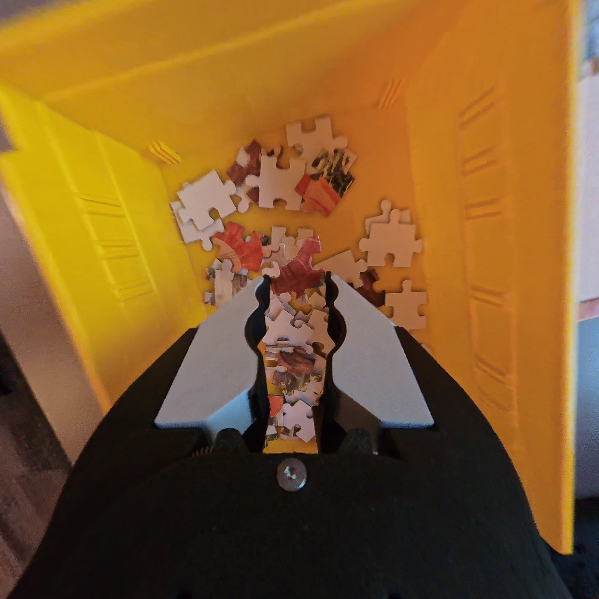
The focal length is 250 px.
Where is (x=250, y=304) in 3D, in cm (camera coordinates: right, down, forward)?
(-2.1, 0.2, 10.6)

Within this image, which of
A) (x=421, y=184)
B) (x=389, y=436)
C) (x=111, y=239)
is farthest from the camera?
(x=421, y=184)

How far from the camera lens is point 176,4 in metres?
0.088

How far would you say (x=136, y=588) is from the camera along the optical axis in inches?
1.48

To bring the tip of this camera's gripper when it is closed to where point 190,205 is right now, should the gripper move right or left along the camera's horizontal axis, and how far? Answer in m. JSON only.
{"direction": "left", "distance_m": 0.082}

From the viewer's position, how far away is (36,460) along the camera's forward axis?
3.736 ft

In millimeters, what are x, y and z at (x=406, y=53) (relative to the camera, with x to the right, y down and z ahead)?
(57, -131, 133)

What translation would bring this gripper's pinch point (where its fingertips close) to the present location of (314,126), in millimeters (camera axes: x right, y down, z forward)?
(11, -108, 25)

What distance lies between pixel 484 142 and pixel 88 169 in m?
0.199

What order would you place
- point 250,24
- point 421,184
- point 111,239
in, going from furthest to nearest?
point 421,184
point 111,239
point 250,24

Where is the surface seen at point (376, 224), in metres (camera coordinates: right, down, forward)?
(0.058, -0.057, 0.189)

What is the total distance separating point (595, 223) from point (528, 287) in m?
0.145

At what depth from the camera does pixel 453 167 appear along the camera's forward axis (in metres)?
0.143

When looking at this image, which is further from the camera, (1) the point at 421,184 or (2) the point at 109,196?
(1) the point at 421,184

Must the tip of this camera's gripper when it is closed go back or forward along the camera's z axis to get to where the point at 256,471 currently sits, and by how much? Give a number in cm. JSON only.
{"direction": "back", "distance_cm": 10.2}

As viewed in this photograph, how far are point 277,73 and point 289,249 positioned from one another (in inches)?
3.78

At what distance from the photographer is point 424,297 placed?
201 mm

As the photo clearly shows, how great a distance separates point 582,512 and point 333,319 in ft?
1.108

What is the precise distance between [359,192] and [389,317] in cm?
10.1

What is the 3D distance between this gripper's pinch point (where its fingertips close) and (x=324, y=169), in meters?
0.085

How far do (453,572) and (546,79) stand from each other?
14.7cm

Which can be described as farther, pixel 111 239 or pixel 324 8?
pixel 111 239

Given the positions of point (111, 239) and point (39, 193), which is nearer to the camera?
point (39, 193)

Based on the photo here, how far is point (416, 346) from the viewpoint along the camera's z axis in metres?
0.086

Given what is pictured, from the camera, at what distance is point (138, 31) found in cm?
9.4

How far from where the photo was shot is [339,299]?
11.0cm

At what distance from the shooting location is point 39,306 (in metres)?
0.220
